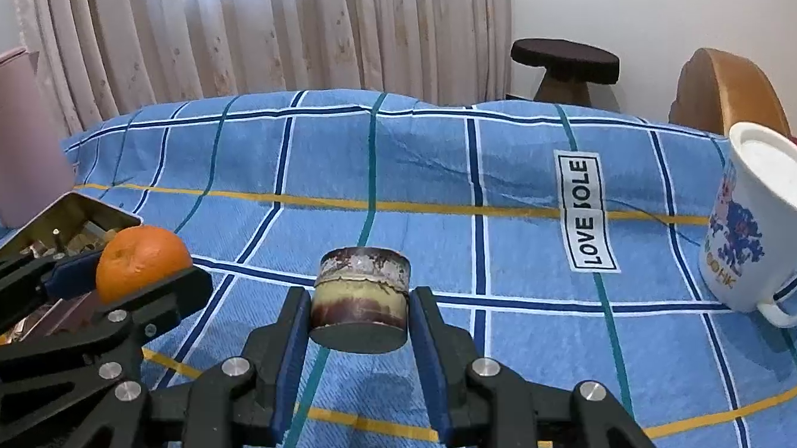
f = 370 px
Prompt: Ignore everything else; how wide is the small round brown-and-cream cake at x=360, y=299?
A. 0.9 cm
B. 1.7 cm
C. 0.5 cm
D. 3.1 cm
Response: D

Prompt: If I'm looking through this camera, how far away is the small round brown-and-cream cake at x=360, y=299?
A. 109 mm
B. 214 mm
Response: A

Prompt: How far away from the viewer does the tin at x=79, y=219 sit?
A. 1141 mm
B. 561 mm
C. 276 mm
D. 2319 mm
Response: C

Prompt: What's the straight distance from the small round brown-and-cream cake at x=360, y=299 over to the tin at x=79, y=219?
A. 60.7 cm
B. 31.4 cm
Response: B

